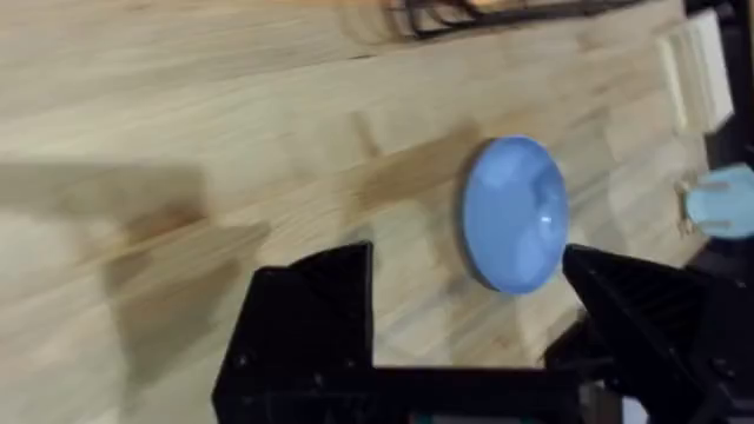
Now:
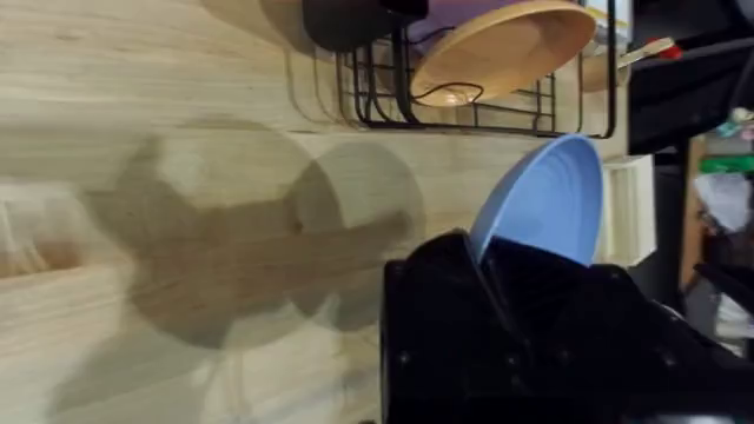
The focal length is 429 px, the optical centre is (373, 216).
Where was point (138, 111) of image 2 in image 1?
[214, 65]
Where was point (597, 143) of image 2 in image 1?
[650, 11]
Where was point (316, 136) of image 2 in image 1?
[373, 58]
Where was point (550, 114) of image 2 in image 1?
out of view
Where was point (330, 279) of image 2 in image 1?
[415, 196]
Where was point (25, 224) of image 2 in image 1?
[151, 187]
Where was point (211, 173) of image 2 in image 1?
[289, 113]
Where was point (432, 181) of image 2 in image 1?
[491, 84]
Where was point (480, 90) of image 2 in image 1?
out of view
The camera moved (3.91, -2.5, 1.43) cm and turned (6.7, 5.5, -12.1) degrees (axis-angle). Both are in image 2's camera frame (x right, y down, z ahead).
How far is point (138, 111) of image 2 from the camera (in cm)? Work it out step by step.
In image 1: (214, 65)
Lens distortion: small
Corrected for the turn = (214, 65) rotated by (-6.7, -5.5, 12.1) degrees = (203, 81)
Disparity in x = 203 - 138 = 65 px
Pixels from centre = 203 - 373 = -170 px
Depth = (focal length * move right - pixels from centre * move ahead) / disparity = (429 * 3.91 - (-170) * 1.43) / 65 = (1677.39 - (-243.1)) / 65 = 1920.49 / 65 = 29.5 cm
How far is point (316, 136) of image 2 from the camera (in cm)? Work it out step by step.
In image 1: (373, 58)
Lens distortion: small
Corrected for the turn = (373, 58) rotated by (-6.7, -5.5, 12.1) degrees = (360, 112)
Disparity in x = 360 - 316 = 44 px
Pixels from centre = 360 - 373 = -13 px
Depth = (focal length * move right - pixels from centre * move ahead) / disparity = (429 * 3.91 - (-13) * 1.43) / 44 = (1677.39 - (-18.59)) / 44 = 1695.98 / 44 = 38.5 cm
